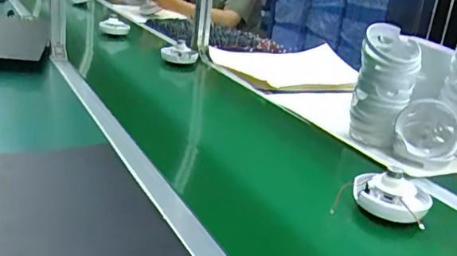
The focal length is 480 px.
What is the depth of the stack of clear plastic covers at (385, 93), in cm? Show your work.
Edges: (396, 26), (374, 146)
Physical span ≈ 25.9 cm
Apparent span = √((396 − 374)² + (146 − 26)²) = 122 px
Depth = focal length × physical span / apparent span = 480 × 25.9 / 122 = 101.9 cm
